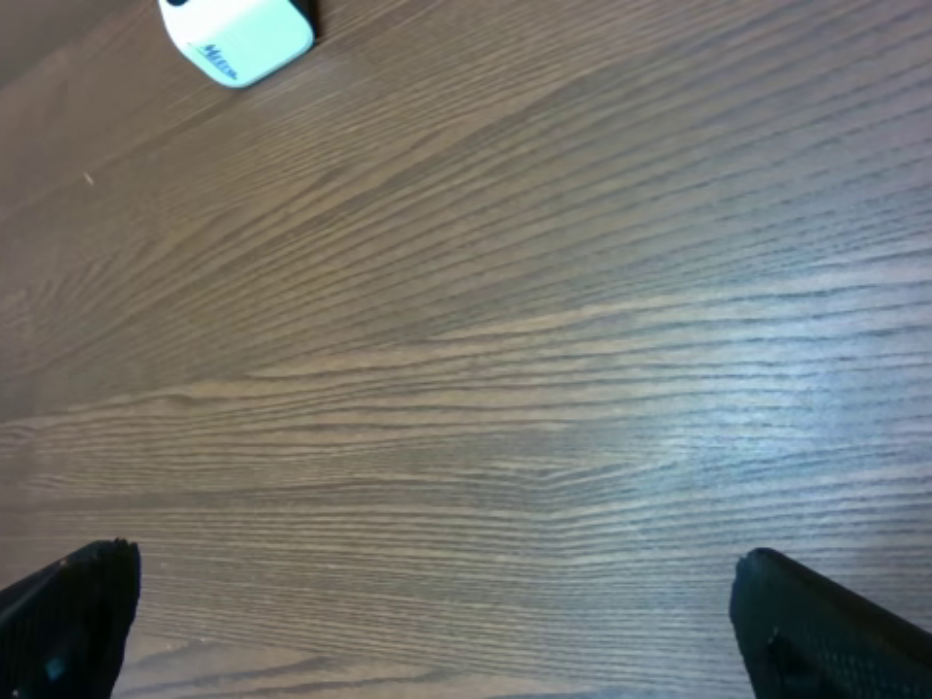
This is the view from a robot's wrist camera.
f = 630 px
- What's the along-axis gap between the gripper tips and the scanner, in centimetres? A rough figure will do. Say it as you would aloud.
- thirty-eight centimetres
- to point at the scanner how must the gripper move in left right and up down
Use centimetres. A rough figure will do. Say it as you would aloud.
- thirteen centimetres left; nine centimetres up
